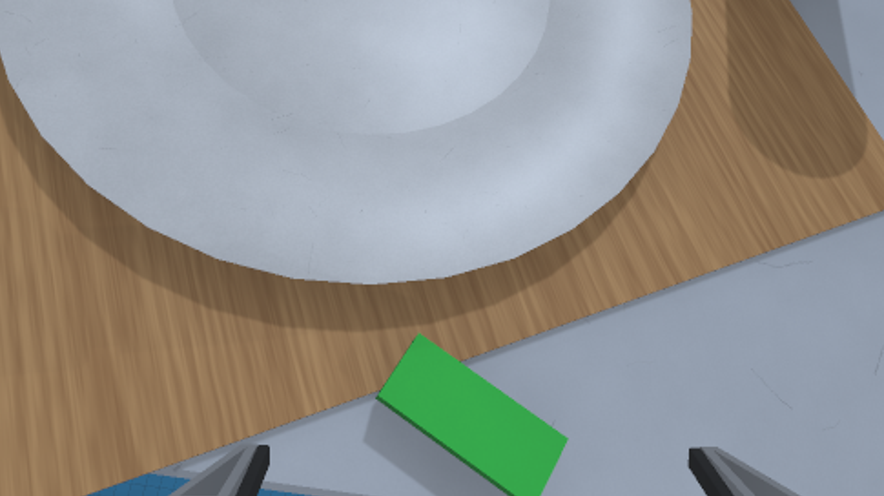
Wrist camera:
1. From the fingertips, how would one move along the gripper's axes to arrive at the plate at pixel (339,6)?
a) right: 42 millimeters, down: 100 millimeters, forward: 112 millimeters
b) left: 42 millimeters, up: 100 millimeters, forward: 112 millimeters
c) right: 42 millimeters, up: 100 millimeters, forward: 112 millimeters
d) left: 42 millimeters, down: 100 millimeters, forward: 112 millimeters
b
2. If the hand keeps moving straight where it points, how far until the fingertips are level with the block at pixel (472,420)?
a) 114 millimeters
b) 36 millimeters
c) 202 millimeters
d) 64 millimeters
b
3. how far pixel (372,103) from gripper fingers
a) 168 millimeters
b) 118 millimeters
b
